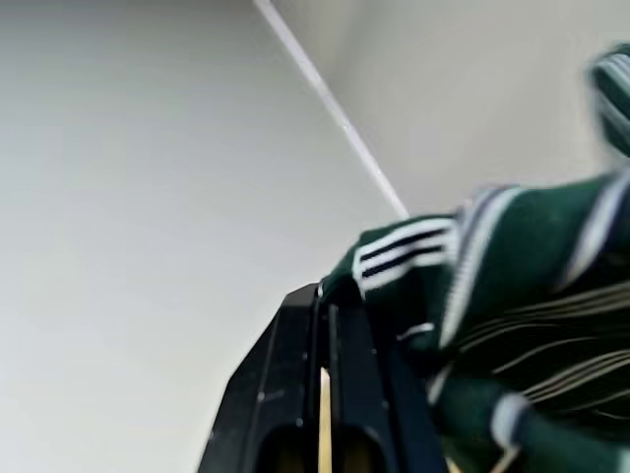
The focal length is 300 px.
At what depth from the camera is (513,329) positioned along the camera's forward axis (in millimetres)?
75

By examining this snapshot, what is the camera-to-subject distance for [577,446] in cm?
7.0

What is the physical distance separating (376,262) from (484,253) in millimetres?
25

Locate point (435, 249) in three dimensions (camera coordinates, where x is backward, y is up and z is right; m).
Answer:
(-0.073, 0.002, 0.028)

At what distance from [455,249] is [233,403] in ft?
0.19

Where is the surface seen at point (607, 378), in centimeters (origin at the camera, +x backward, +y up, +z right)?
(-8.0, -3.3, 7.8)

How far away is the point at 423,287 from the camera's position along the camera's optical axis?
0.237 ft

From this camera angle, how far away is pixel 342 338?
0.07m

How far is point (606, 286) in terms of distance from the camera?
0.07 meters

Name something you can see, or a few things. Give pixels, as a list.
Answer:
- striped cloth [511, 295]

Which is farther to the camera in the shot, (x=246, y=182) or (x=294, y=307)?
(x=246, y=182)

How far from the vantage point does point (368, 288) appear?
0.245 ft

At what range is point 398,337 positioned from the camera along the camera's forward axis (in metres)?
0.07

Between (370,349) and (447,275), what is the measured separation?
0.085 feet

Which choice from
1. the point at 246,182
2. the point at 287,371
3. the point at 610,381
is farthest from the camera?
the point at 246,182

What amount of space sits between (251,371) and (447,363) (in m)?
0.05

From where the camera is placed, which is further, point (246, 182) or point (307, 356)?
point (246, 182)

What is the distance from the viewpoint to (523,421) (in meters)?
0.07
